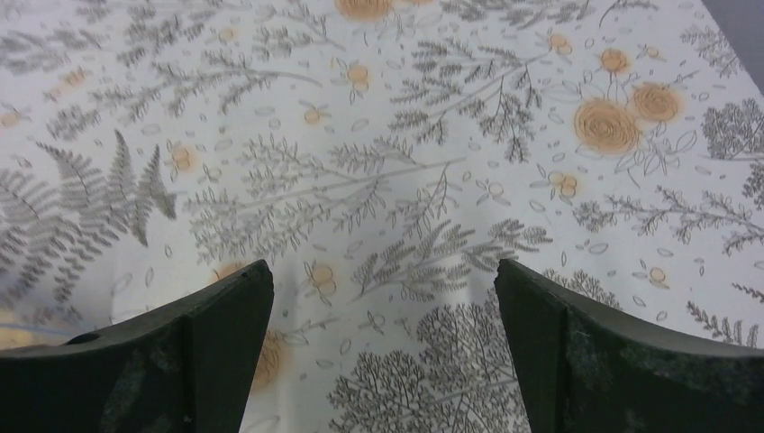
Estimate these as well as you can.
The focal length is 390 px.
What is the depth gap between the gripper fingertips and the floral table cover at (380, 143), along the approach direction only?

3.9 inches

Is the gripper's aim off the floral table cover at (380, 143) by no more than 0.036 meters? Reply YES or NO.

YES

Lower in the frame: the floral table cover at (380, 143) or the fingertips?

the fingertips

